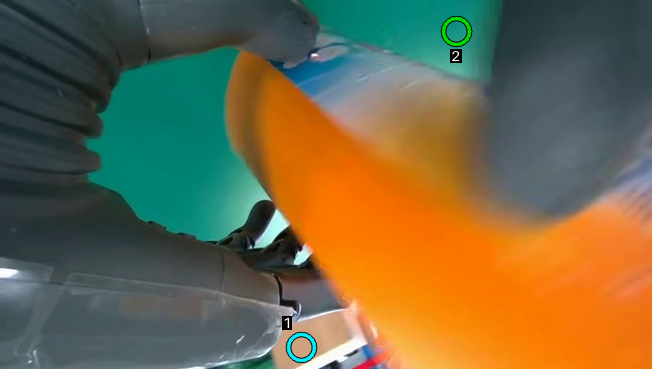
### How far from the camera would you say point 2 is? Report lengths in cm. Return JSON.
{"result_cm": 33.5}

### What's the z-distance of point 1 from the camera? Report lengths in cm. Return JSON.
{"result_cm": 86.0}

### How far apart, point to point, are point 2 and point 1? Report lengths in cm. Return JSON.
{"result_cm": 80.3}

